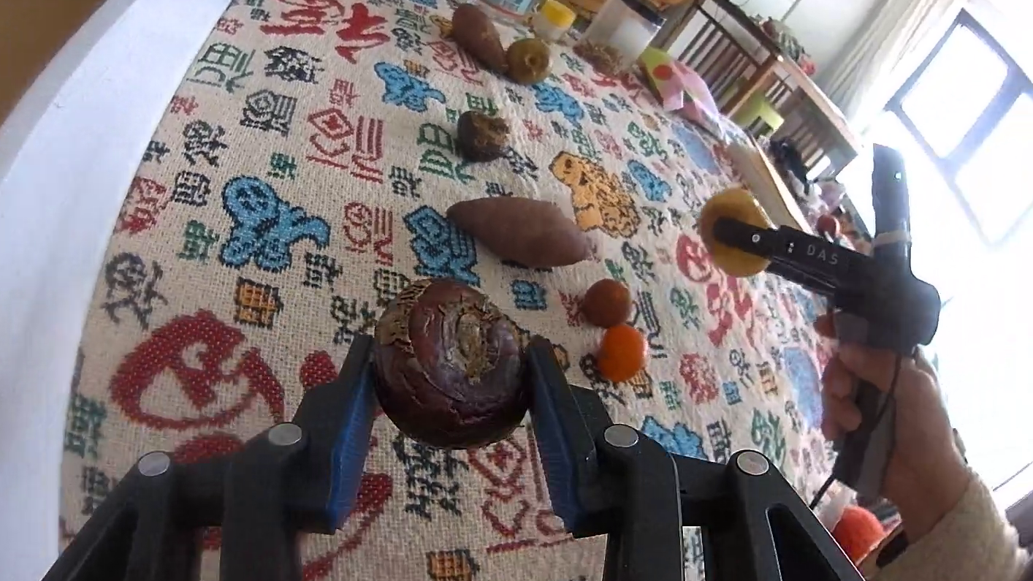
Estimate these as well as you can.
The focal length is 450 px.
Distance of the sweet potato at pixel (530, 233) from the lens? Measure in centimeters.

~25.7cm.

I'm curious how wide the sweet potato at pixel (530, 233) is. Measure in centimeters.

~3.8cm.

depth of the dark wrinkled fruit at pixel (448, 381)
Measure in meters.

~0.097m.

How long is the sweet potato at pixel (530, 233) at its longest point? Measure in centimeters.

~9.1cm.

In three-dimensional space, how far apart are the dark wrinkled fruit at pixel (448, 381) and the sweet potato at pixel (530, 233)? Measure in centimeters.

~16.9cm.

